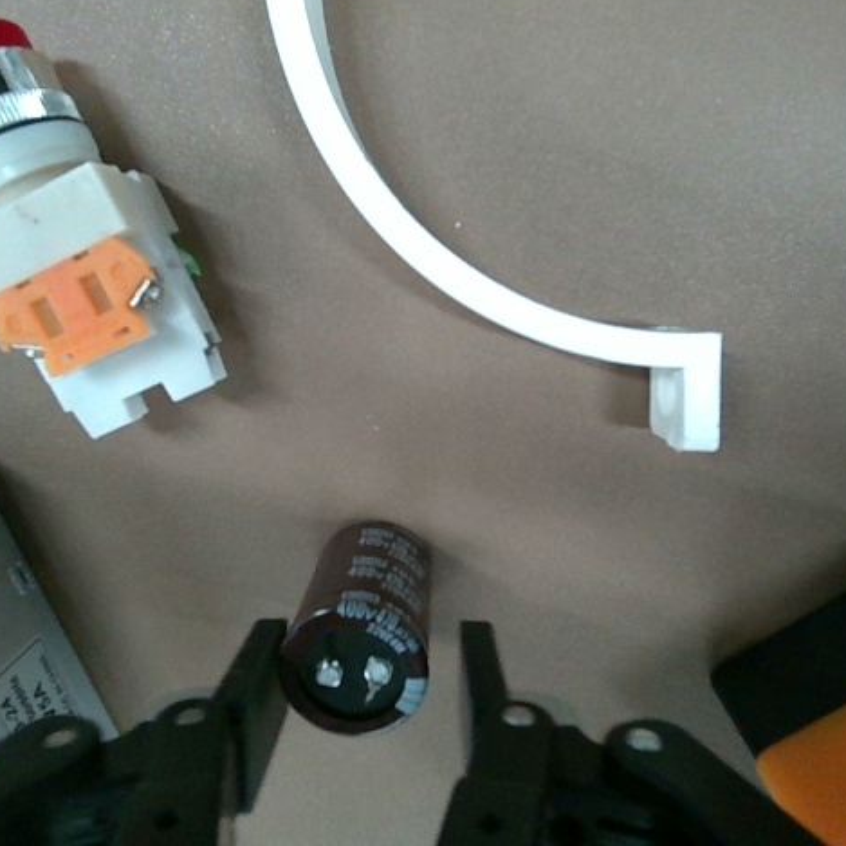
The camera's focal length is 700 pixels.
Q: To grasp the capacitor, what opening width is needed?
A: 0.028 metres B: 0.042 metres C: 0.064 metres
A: A
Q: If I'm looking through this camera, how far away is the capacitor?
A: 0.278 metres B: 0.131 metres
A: B
